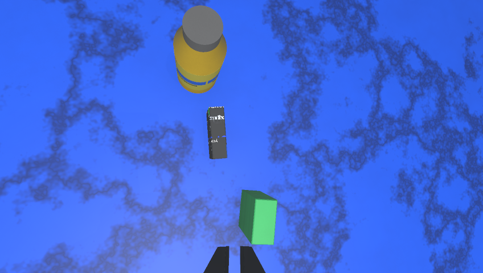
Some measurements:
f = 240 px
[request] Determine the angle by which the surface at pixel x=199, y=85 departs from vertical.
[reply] 0°
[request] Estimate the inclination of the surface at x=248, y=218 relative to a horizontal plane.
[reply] 90°
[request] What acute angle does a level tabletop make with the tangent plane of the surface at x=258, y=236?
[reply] 0°
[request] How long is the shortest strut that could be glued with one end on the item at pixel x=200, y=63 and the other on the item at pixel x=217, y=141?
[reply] 1.0 inches
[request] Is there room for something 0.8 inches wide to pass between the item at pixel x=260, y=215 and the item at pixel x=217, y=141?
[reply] yes
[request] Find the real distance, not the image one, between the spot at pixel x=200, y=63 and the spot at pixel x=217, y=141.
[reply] 3.2 inches
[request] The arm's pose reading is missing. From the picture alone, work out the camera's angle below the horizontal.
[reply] 77°
